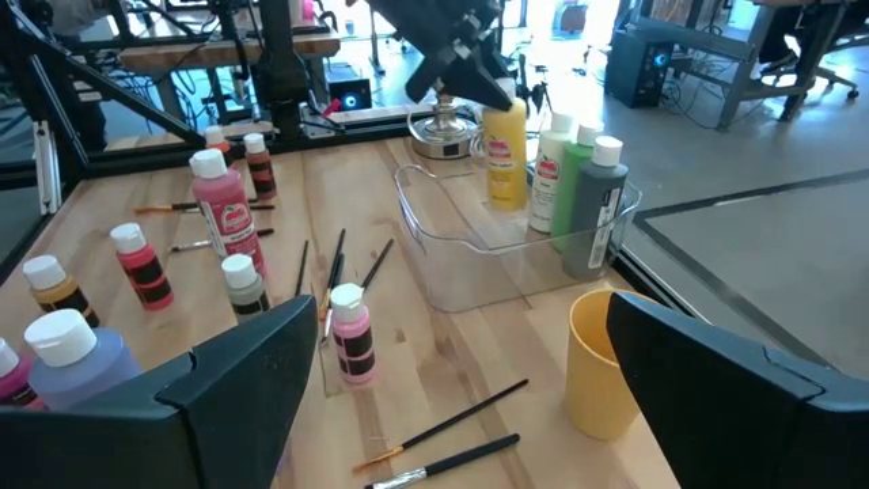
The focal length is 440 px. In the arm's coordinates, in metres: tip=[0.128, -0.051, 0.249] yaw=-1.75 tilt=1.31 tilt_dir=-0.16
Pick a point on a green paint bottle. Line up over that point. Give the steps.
Green paint bottle: at (580, 150)
Going straight down, the gripper lands: below the image
Offset right in the image ≈ 0.146 m
Offset up in the image ≈ 0.380 m
Image right, in the arm's axes = (cos(yaw), sin(yaw)) = (cos(-1.75), sin(-1.75)) = (-0.178, -0.984)
Image up, in the arm's axes = (-sin(yaw), cos(yaw)) = (0.984, -0.178)
Move = offset right * image right + offset up * image up = 0.146 * (-0.178, -0.984) + 0.380 * (0.984, -0.178) = (0.348, -0.211) m
Target = tip + move = (0.128, -0.051) + (0.348, -0.211) = (0.476, -0.262) m
Distance to move = sqrt(0.348^2 + (-0.211)^2) = 0.407 m
Lined up already (within 0.02 m)? 0.407 >= 0.02, so no
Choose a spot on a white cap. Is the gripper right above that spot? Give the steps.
White cap: at (59, 334)
Going straight down, the gripper lands: below the image
Offset right in the image ≈ -0.227 m
Offset up in the image ≈ 0.092 m
Image right, in the arm's axes = (cos(yaw), sin(yaw)) = (cos(-1.75), sin(-1.75)) = (-0.178, -0.984)
Image up, in the arm's axes = (-sin(yaw), cos(yaw)) = (0.984, -0.178)
Move = offset right * image right + offset up * image up = -0.227 * (-0.178, -0.984) + 0.092 * (0.984, -0.178) = (0.131, 0.207) m
Target = tip + move = (0.128, -0.051) + (0.131, 0.207) = (0.259, 0.156) m
Distance to move = sqrt(0.131^2 + 0.207^2) = 0.245 m
Lined up (within 0.02 m)? 0.245 >= 0.02, so no
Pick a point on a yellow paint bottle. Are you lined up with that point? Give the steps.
Yellow paint bottle: at (503, 122)
Going straight down, the gripper lands: below the image
Offset right in the image ≈ 0.062 m
Offset up in the image ≈ 0.409 m
Image right, in the arm's axes = (cos(yaw), sin(yaw)) = (cos(-1.75), sin(-1.75)) = (-0.178, -0.984)
Image up, in the arm's axes = (-sin(yaw), cos(yaw)) = (0.984, -0.178)
Move = offset right * image right + offset up * image up = 0.062 * (-0.178, -0.984) + 0.409 * (0.984, -0.178) = (0.391, -0.134) m
Target = tip + move = (0.128, -0.051) + (0.391, -0.134) = (0.519, -0.185) m
Distance to move = sqrt(0.391^2 + (-0.134)^2) = 0.413 m
Lined up (within 0.02 m)? 0.413 >= 0.02, so no
